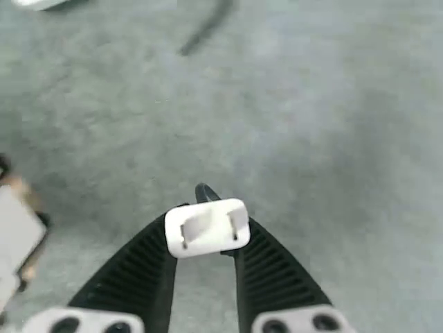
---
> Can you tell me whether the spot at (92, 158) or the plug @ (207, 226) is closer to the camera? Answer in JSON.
{"answer": "plug @ (207, 226)"}
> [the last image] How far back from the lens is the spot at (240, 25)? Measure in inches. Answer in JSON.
{"answer_in": 8.1}
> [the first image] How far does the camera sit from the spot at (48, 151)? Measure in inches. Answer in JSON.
{"answer_in": 8.7}
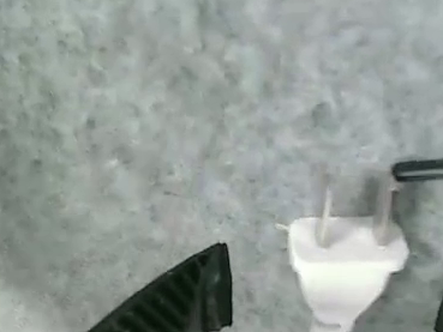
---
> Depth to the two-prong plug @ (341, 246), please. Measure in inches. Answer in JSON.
{"answer_in": 4.7}
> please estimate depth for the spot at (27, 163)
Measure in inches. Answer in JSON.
{"answer_in": 7.0}
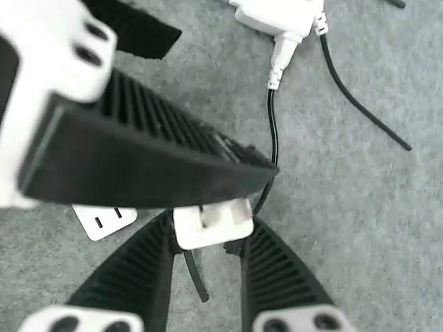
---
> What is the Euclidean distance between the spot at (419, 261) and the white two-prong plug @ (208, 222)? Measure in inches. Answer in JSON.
{"answer_in": 10.3}
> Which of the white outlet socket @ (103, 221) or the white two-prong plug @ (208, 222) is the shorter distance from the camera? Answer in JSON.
{"answer": "white two-prong plug"}
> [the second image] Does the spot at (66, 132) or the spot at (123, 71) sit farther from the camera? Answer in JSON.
{"answer": "spot at (66, 132)"}
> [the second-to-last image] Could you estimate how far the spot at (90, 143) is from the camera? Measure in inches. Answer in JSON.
{"answer_in": 6.2}
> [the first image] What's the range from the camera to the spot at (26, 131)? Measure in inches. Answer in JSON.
{"answer_in": 8.4}
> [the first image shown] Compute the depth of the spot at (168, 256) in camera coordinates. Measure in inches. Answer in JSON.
{"answer_in": 4.0}
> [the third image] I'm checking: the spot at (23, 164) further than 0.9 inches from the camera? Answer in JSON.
{"answer": true}
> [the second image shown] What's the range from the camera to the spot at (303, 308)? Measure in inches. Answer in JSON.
{"answer_in": 5.7}
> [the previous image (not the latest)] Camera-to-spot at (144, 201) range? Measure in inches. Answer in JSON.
{"answer_in": 6.2}
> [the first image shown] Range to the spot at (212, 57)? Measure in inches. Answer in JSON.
{"answer_in": 8.3}
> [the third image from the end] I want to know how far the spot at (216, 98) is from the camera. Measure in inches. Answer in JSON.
{"answer_in": 8.7}
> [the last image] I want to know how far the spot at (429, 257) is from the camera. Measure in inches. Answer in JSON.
{"answer_in": 11.3}
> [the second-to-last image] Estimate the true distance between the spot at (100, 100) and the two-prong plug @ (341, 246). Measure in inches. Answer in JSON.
{"answer_in": 2.9}
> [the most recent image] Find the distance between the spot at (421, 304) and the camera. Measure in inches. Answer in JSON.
{"answer_in": 11.2}
